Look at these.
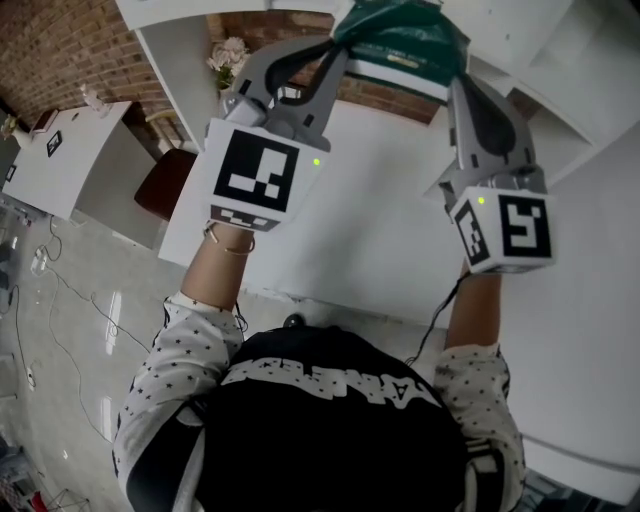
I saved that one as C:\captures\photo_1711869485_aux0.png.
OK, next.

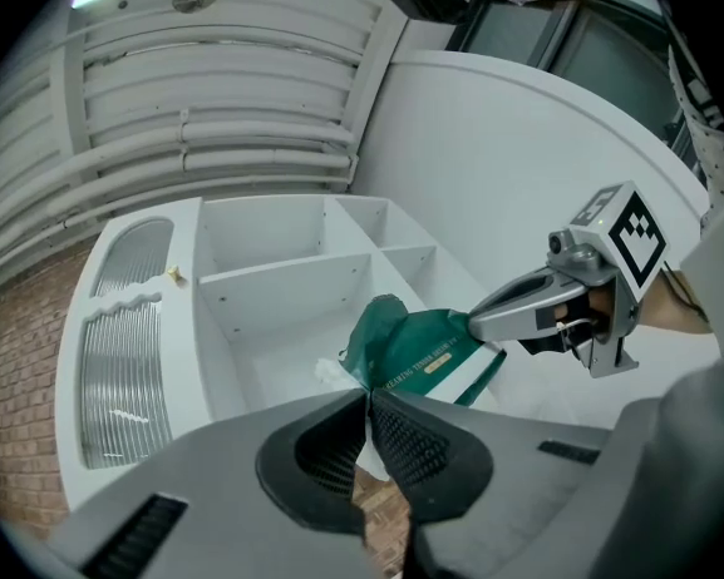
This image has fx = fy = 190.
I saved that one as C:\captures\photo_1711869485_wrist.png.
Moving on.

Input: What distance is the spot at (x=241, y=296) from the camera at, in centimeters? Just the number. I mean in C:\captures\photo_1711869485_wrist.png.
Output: 35.4
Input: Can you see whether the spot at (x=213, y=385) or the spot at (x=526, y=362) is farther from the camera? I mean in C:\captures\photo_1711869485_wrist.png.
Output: spot at (x=526, y=362)
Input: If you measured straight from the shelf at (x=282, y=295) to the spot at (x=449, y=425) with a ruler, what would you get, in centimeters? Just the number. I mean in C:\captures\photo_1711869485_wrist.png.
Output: 42.2
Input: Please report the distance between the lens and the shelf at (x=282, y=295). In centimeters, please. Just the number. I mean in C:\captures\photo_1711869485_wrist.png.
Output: 42.1
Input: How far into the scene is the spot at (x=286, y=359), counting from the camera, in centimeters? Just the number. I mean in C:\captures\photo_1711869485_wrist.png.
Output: 47.2
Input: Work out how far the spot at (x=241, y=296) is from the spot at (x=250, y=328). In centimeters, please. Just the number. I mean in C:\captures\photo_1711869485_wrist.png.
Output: 13.3
